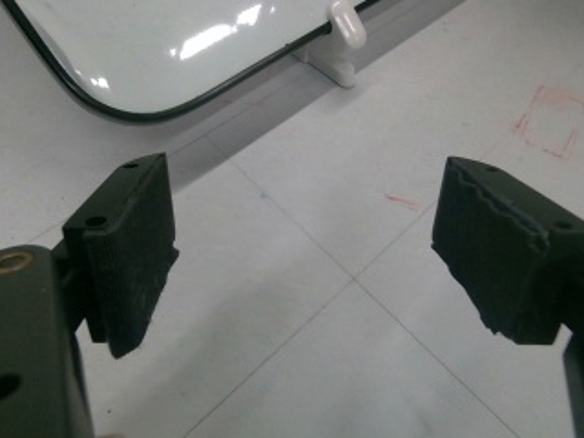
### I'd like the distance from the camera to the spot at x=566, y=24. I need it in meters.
0.239 m

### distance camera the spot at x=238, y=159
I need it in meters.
0.174 m

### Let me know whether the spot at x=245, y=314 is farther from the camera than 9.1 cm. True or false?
true

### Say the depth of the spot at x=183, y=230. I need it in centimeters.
15.4 cm

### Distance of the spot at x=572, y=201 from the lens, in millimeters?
172 mm

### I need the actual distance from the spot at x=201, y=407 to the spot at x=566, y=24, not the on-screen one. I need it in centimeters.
28.5 cm

